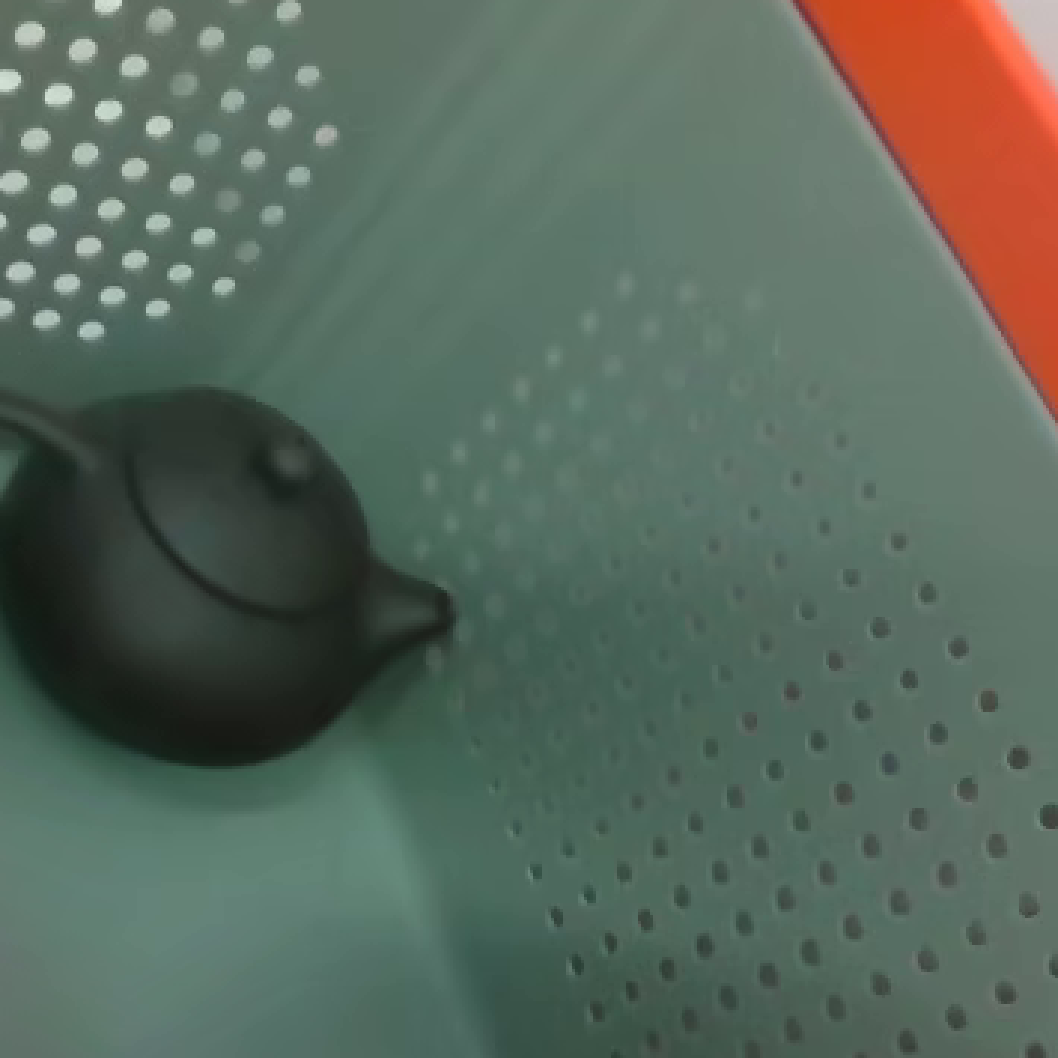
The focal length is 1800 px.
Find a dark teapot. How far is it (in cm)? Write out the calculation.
Location: (201, 609)
Edges: (45, 405), (319, 732)
Apparent span = √((319 - 45)² + (732 - 405)²) = 427 px
True span ≈ 8.4 cm
Depth = focal length × true span / apparent span = 1800 × 8.4 / 427 = 35.4 cm
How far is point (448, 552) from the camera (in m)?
0.384
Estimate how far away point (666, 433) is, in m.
0.338
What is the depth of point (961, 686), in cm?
29.8
